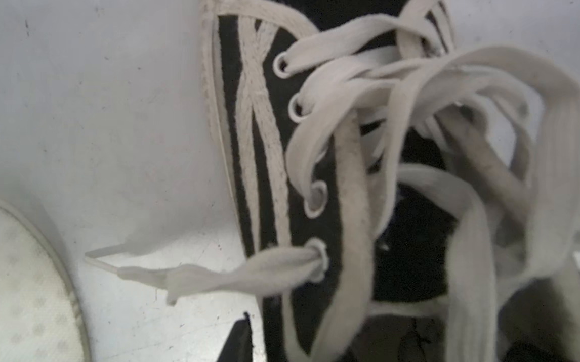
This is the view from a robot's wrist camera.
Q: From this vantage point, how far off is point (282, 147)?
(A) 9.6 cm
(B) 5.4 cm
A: A
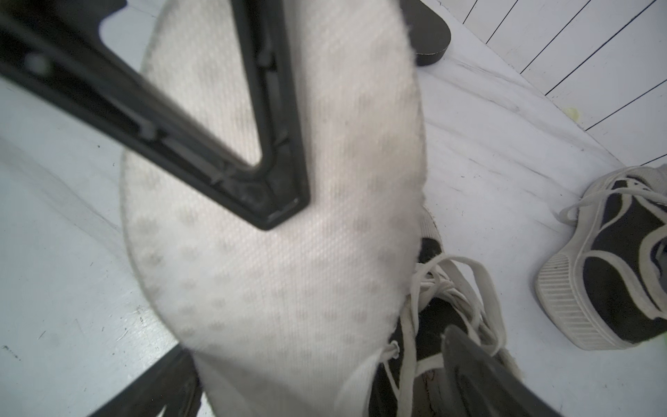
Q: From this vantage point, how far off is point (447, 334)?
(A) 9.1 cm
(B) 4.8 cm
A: A
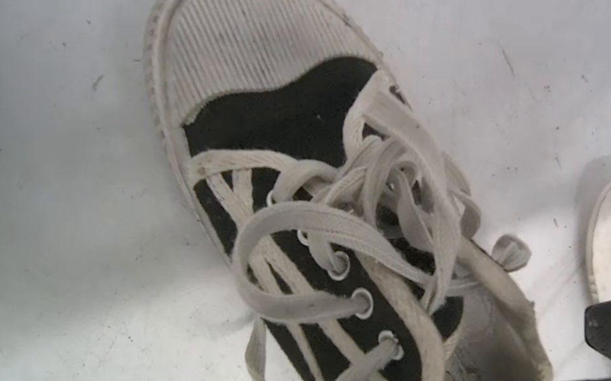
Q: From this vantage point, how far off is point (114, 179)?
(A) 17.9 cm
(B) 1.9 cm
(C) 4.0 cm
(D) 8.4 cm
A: A
